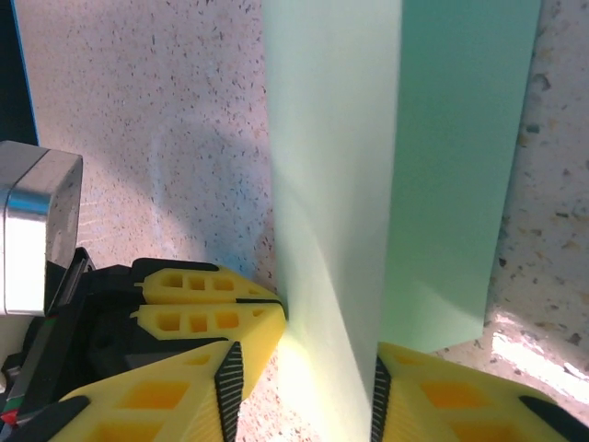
[request] How far should the end effector advance along its axis to be level with the mint-green paper near (x=467, y=50)? A rough figure will do.
[reply] around 1 inch
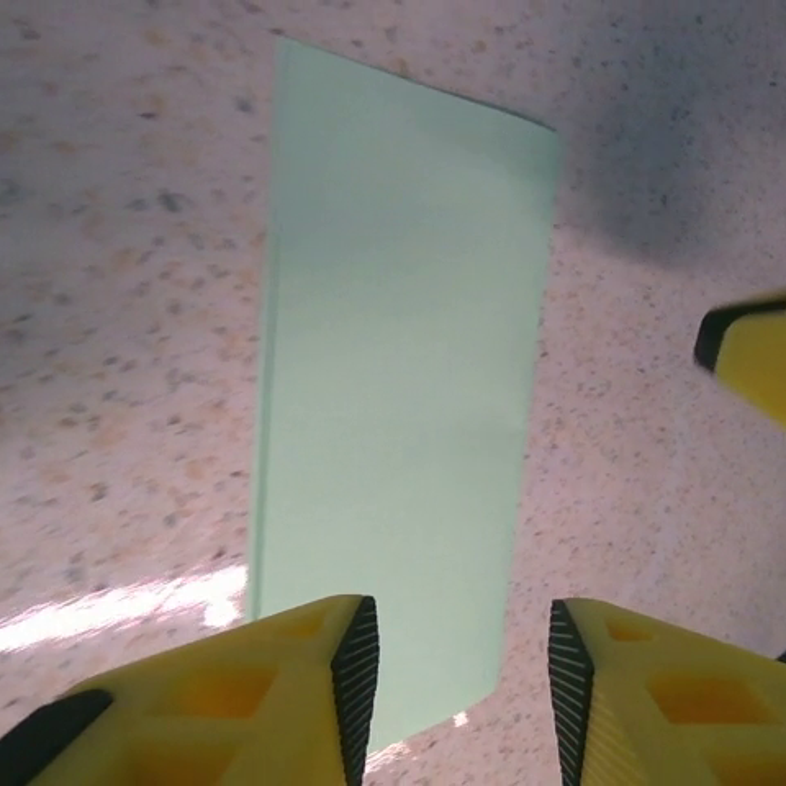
[request] How far should the end effector advance along its axis to be level with the paper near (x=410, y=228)? A rough figure will do.
[reply] around 4 inches
